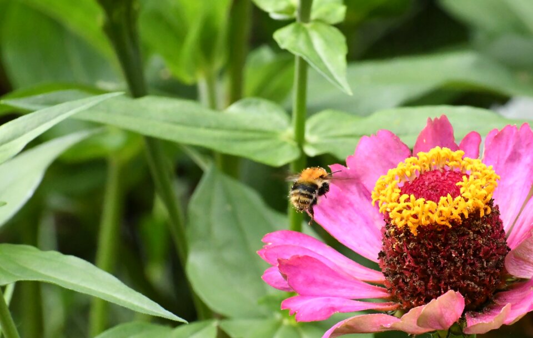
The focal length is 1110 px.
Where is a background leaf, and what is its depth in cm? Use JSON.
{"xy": [195, 123], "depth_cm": 26.9}
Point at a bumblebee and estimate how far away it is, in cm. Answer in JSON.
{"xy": [308, 188], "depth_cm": 24.6}
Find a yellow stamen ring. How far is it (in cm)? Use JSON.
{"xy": [446, 204], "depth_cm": 23.1}
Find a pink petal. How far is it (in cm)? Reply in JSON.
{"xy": [356, 193], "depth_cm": 25.0}
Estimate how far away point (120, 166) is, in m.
0.371
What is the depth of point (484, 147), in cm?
24.7
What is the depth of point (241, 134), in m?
0.275
